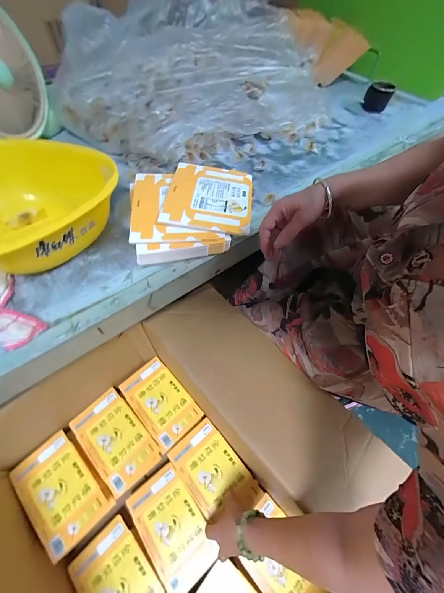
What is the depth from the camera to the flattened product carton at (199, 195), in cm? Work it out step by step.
Opposite edges: (166, 193), (251, 206)
Real size across the view ≈ 14.4 cm
Apparent size = √((251 - 166)² + (206 - 193)²) = 86 px
Focal length ≈ 250 px
Distance from the camera = focal length · real size / apparent size = 250 · 14.4 / 86 = 41.9 cm
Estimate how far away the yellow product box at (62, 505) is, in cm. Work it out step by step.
Opposite edges: (26, 457), (84, 537)
Real size across the view ≈ 18.4 cm
Apparent size = √((84 - 26)² + (537 - 457)²) = 99 px
Distance from the camera = focal length · real size / apparent size = 250 · 18.4 / 99 = 46.5 cm
